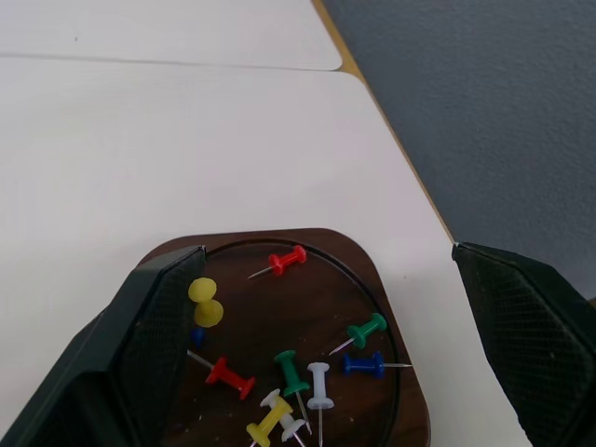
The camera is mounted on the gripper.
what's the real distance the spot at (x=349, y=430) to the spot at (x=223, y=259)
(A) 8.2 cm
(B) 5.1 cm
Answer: (A) 8.2 cm
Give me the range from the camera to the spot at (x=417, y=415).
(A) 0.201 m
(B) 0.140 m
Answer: (B) 0.140 m
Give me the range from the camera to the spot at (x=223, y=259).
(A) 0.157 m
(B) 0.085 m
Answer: (A) 0.157 m
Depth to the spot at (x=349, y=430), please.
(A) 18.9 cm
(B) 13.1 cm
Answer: (B) 13.1 cm
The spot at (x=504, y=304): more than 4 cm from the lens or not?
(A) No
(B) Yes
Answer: (B) Yes
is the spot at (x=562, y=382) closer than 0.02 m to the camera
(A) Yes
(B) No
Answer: (B) No
